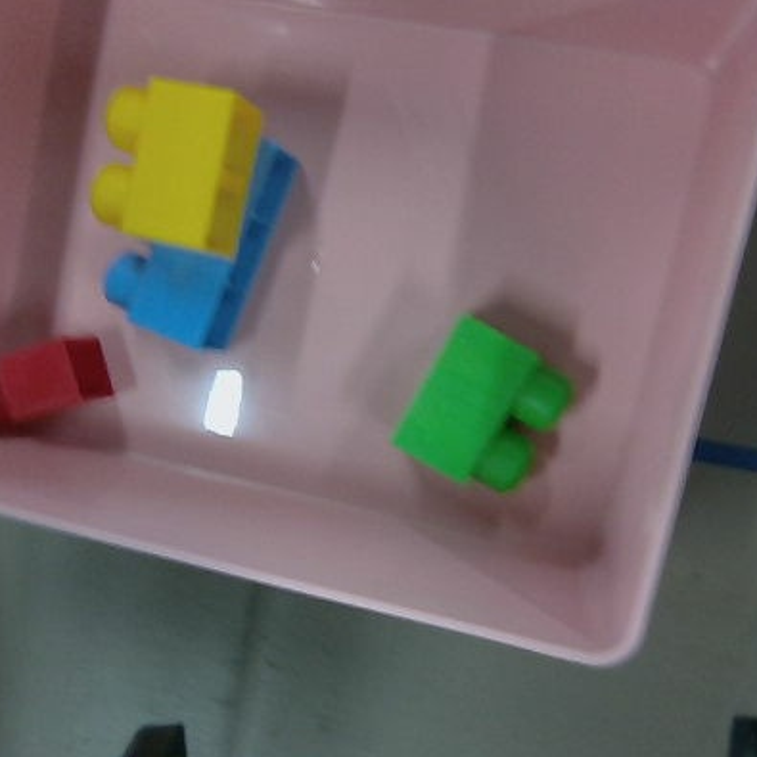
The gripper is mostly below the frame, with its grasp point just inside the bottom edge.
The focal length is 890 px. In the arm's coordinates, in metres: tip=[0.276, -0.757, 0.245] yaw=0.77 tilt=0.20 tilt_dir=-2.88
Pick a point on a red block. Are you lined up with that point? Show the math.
Red block: at (58, 374)
Going straight down, the gripper lands at: (511, 538)
Offset right in the picture ≈ -0.201 m
Offset up in the picture ≈ 0.080 m
Picture right, in the arm's axes = (cos(yaw), sin(yaw)) = (cos(0.77), sin(0.77)) = (0.718, 0.696)
Picture up, in the arm's axes = (-sin(yaw), cos(yaw)) = (-0.696, 0.718)
Move = offset right × picture right + offset up × picture up = -0.201 × (0.718, 0.696) + 0.080 × (-0.696, 0.718) = (-0.200, -0.082) m
Target = tip + move = (0.276, -0.757) + (-0.200, -0.082) = (0.076, -0.839) m
Distance to move = √((-0.200)² + (-0.082)²) = 0.216 m
Lined up (within 0.02 m)? 0.216 ≥ 0.02, so no
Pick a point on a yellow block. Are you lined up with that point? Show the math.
Yellow block: at (188, 135)
Going straight down, the gripper lands at: (511, 538)
Offset right in the picture ≈ -0.117 m
Offset up in the picture ≈ 0.168 m
Picture right, in the arm's axes = (cos(yaw), sin(yaw)) = (cos(0.77), sin(0.77)) = (0.718, 0.696)
Picture up, in the arm's axes = (-sin(yaw), cos(yaw)) = (-0.696, 0.718)
Move = offset right × picture right + offset up × picture up = -0.117 × (0.718, 0.696) + 0.168 × (-0.696, 0.718) = (-0.201, 0.039) m
Target = tip + move = (0.276, -0.757) + (-0.201, 0.039) = (0.075, -0.718) m
Distance to move = √((-0.201)² + 0.039²) = 0.205 m
Lined up (within 0.02 m)? 0.205 ≥ 0.02, so no
